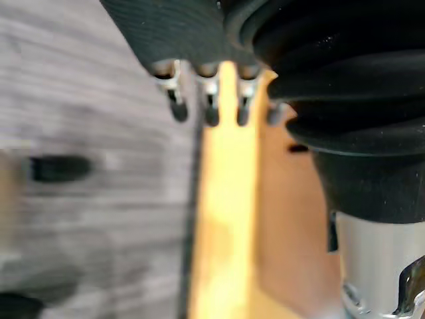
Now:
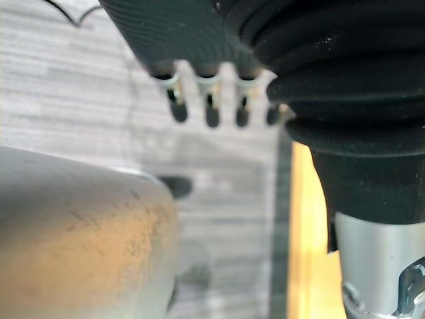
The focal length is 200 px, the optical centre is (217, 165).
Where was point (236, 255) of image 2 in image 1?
[143, 240]
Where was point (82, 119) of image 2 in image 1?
out of view
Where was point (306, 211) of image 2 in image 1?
[207, 194]
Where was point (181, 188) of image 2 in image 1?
[77, 170]
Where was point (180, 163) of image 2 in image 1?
[77, 141]
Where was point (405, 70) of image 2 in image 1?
on the gripper
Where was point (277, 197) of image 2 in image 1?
[190, 183]
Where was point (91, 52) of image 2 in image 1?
out of view
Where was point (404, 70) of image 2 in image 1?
on the gripper
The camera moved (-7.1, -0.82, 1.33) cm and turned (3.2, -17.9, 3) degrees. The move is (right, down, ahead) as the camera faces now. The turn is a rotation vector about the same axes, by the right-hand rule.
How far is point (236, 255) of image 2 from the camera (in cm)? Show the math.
Same point in image 1: (143, 240)
Lens distortion: small
With the camera's turn undone = (143, 240) rotated by (-3.2, 17.9, -3) degrees = (212, 250)
Parallax in x = 212 − 236 = -24 px
Pixels from centre = 212 − 217 = -5 px
Depth = (focal length × move right − pixels from centre × move ahead) / parallax = (200 × (-7.1) − (-5) × 1.33) / (-24) = (-1420 − (-6.65)) / (-24) = -1413.35 / (-24) = 58.9 cm
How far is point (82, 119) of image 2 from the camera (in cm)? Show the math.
Same point in image 1: out of view, so can't triangulate
Estimated depth ≈ 49.2 cm
